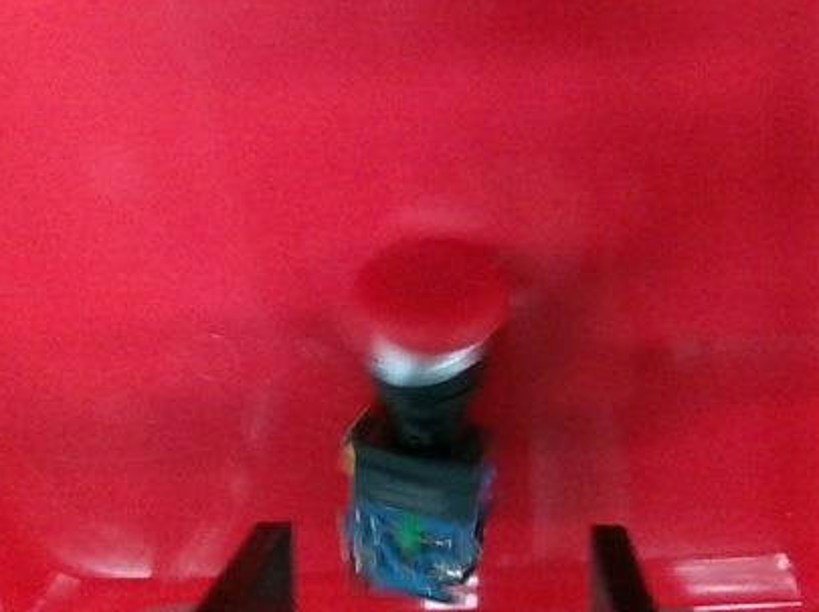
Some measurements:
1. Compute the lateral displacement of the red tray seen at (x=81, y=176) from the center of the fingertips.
left: 9.6 cm
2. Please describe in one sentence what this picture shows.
A blurry view from above shows a device with a round red cap, a pale collar and a dark body with a blue lower part, set against a glossy red surface, with two dark gripper fingers at the bottom edge.
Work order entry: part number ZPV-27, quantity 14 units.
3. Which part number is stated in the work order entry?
ZPV-27
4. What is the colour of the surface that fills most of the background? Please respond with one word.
Red
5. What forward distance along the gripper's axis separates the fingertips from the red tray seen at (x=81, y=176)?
approximately 4.6 cm
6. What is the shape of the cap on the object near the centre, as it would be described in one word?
Round
